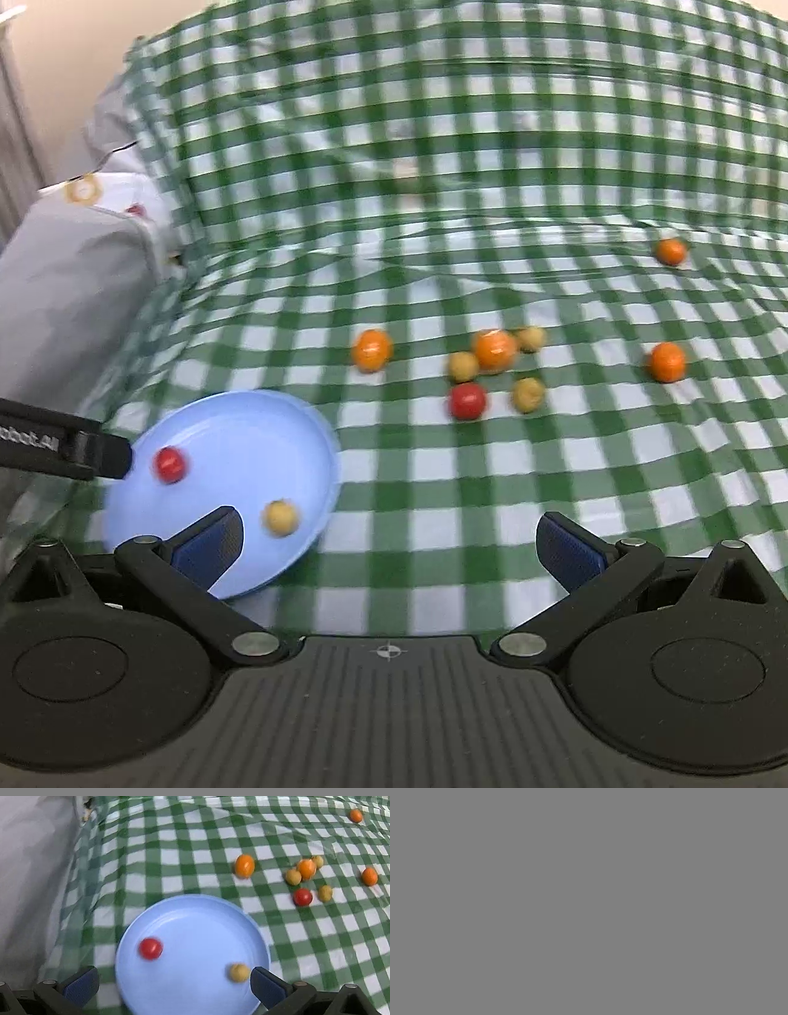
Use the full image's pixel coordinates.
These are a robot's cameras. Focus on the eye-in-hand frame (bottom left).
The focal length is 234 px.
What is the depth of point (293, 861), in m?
0.396
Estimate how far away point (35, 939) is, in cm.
29.0
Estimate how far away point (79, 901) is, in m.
0.336
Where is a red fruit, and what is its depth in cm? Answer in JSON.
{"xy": [150, 948], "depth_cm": 29.6}
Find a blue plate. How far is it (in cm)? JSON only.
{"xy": [198, 1003], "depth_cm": 27.3}
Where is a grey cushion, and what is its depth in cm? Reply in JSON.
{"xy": [19, 853], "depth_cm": 27.5}
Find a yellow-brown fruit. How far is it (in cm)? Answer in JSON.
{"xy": [238, 973], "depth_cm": 27.6}
